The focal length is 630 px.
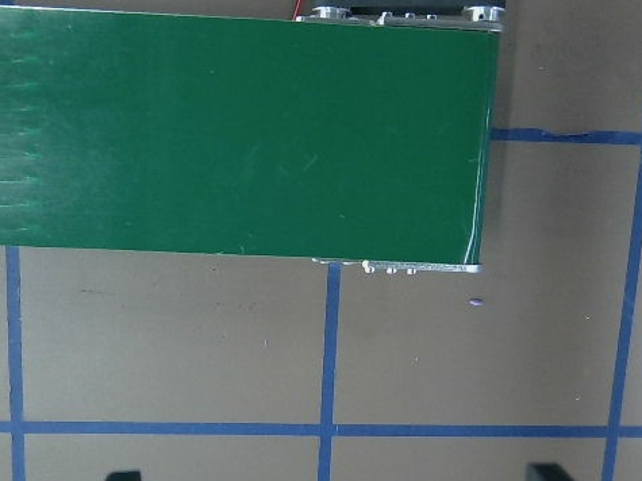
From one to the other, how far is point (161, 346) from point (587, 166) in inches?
14.13

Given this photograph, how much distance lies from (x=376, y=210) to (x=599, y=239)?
0.206 metres

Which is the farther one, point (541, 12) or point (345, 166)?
point (541, 12)

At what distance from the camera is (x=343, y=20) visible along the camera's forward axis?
41.4 cm

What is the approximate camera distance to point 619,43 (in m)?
0.485

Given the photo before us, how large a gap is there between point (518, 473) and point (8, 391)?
41.9 cm

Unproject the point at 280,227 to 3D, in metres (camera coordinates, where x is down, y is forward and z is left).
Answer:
(-0.008, 0.407, 0.027)

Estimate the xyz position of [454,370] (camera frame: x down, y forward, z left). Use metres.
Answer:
(0.105, 0.510, -0.107)

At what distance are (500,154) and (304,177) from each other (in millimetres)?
171

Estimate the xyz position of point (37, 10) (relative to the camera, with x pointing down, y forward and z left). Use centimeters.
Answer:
(-14.1, 37.5, 17.4)

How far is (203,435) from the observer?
49.6cm

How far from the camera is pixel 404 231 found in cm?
41.7

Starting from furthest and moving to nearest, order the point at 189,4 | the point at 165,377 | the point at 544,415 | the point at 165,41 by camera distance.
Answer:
the point at 544,415 → the point at 165,377 → the point at 189,4 → the point at 165,41

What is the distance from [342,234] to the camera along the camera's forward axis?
1.352 feet

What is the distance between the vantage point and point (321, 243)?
16.19 inches

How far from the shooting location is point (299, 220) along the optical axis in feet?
1.339

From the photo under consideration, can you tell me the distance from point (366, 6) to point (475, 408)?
1.060 feet

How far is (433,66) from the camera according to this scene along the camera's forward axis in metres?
0.404

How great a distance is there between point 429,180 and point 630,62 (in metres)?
0.203

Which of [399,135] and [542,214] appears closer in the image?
[399,135]

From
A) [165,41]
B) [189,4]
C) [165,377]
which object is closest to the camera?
[165,41]

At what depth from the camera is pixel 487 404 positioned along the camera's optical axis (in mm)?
517

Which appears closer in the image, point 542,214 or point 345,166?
point 345,166
